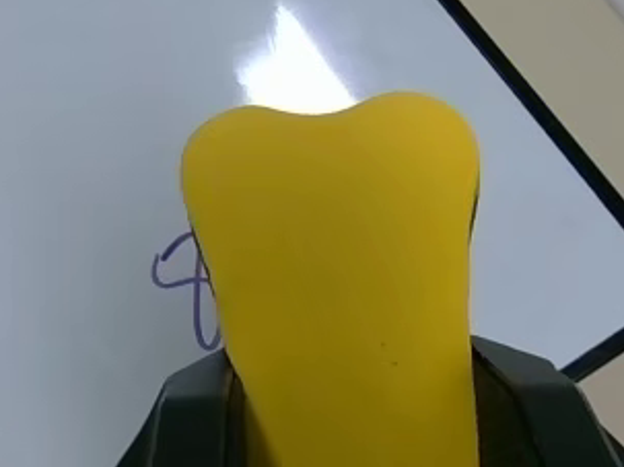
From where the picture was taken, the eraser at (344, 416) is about 8.7 centimetres away.
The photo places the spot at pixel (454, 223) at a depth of 9.4 centimetres.
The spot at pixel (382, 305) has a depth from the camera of 9.0 centimetres.
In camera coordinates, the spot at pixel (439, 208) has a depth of 9.4 centimetres.
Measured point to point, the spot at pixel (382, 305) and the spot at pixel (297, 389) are 1.3 centimetres apart.
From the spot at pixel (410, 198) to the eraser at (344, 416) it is 2.6 centimetres.
